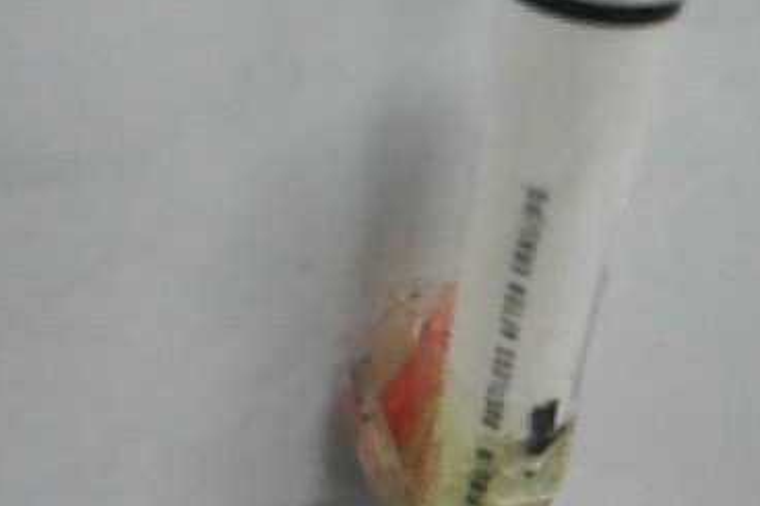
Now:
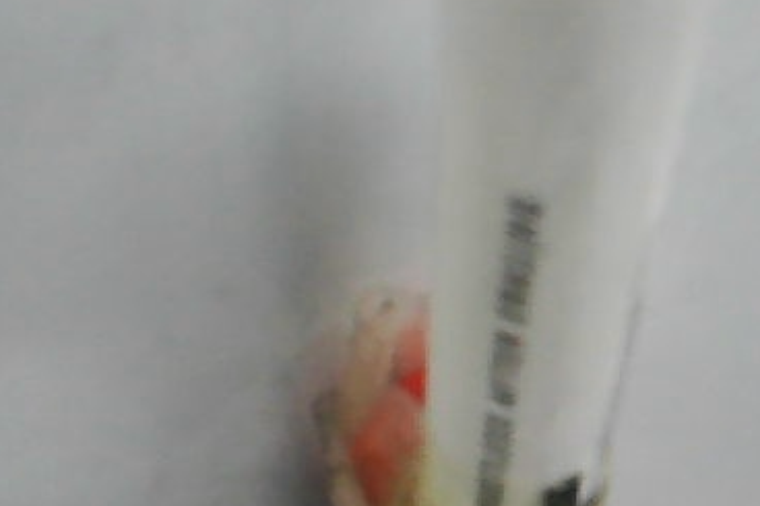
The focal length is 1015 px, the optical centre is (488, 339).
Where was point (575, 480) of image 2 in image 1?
[554, 404]
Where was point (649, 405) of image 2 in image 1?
[623, 381]
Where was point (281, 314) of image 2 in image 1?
[341, 291]
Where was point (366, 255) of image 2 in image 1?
[406, 246]
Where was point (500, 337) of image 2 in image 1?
[511, 286]
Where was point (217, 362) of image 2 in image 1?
[292, 327]
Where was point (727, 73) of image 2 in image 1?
[678, 115]
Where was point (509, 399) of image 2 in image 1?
[513, 334]
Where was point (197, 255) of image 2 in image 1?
[285, 242]
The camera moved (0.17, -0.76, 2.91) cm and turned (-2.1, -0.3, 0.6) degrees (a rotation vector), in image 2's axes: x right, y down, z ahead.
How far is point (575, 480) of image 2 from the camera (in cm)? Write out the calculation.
Match in image 1: (554, 404)
Lens distortion: small
Corrected for the turn = (554, 404) rotated by (2.1, 0.3, -0.6) degrees = (560, 366)
Disparity in y = 366 - 480 = -114 px
Pixels from centre = 366 - 339 = 27 px
Depth = (focal length · move down - pixels from centre · move ahead) / disparity = (1015 · (-0.76) - 27 · 2.91) / (-114) = (-771.4 - 78.57) / (-114) = -849.97 / (-114) = 7.5 cm
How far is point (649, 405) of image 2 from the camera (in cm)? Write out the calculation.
Match in image 1: (623, 381)
Lens distortion: small
Corrected for the turn = (623, 381) rotated by (2.1, 0.3, -0.6) degrees = (629, 342)
Disparity in y = 342 - 405 = -63 px
Pixels from centre = 342 - 339 = 3 px
Depth = (focal length · move down - pixels from centre · move ahead) / disparity = (1015 · (-0.76) - 3 · 2.91) / (-63) = (-771.4 - 8.73) / (-63) = -780.13 / (-63) = 12.4 cm
